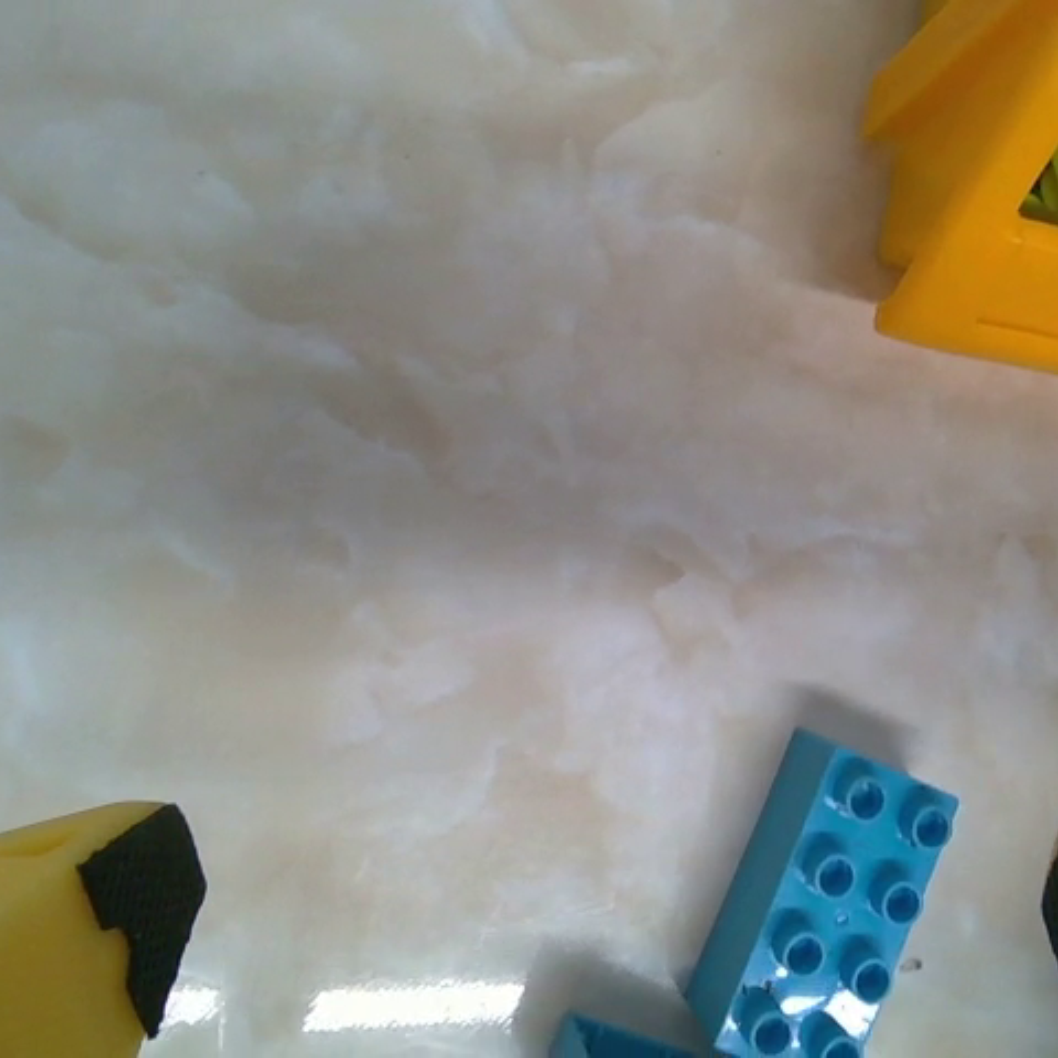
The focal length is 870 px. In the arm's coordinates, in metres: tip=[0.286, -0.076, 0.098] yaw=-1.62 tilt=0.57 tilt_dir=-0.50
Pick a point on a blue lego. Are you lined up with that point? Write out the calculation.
Blue lego: at (825, 902)
Spot straight below the gripper: (505, 724)
Offset right in the image: about 0.062 m
Offset up in the image: about -0.035 m
Image right, in the arm's axes = (cos(yaw), sin(yaw)) = (cos(-1.62), sin(-1.62)) = (-0.049, -0.999)
Image up, in the arm's axes = (-sin(yaw), cos(yaw)) = (0.999, -0.049)
Move = offset right * image right + offset up * image up = 0.062 * (-0.049, -0.999) + (-0.035) * (0.999, -0.049) = (-0.038, -0.060) m
Target = tip + move = (0.286, -0.076) + (-0.038, -0.060) = (0.248, -0.136) m
Length of the move = sqrt((-0.038)^2 + (-0.060)^2) = 0.071 m
Lined up (within 0.02 m)? 0.071 >= 0.02, so no
